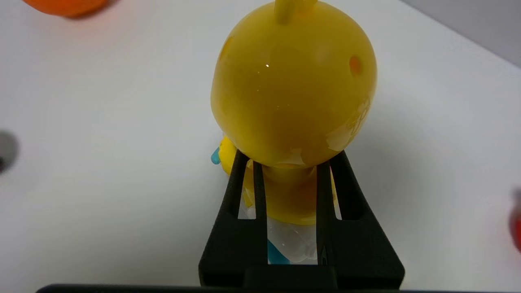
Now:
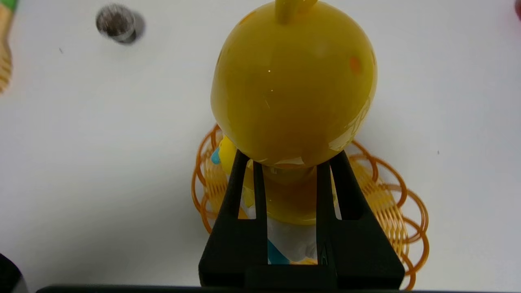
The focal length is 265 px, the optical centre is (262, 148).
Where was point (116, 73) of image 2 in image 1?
out of view
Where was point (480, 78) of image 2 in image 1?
out of view
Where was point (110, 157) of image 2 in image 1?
out of view
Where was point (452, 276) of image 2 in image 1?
out of view
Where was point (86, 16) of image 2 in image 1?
out of view
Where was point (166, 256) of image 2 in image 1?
out of view
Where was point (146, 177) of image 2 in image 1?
out of view
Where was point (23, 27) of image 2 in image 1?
out of view
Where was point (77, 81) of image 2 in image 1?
out of view
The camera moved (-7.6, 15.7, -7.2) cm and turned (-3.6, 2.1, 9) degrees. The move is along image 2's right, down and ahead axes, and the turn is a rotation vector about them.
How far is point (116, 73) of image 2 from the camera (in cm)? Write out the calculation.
Match in image 1: out of view, so can't triangulate
Estimated depth ≈ 28.0 cm
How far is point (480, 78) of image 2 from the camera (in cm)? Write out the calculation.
Match in image 1: out of view, so can't triangulate
Estimated depth ≈ 26.8 cm
